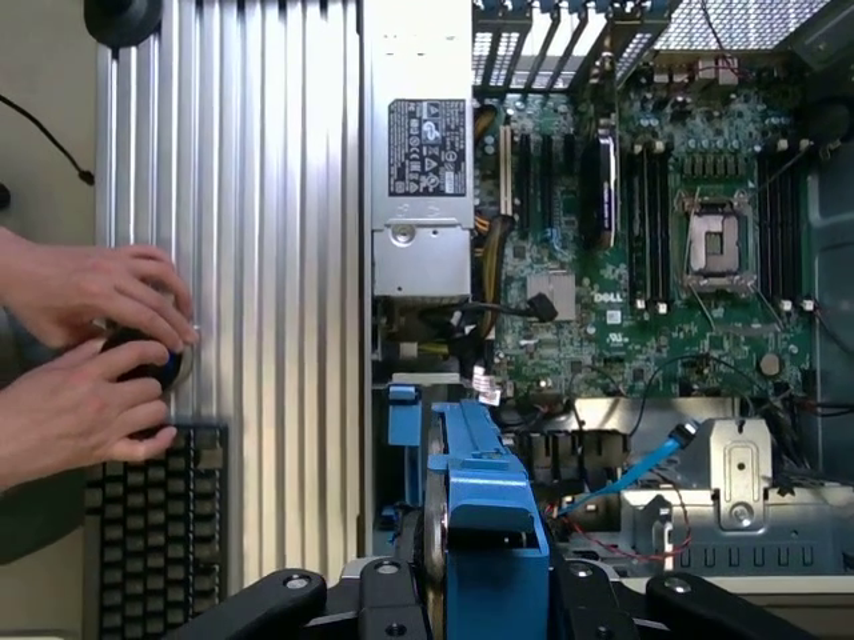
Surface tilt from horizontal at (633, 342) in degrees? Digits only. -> 0
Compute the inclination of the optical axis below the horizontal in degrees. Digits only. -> 88
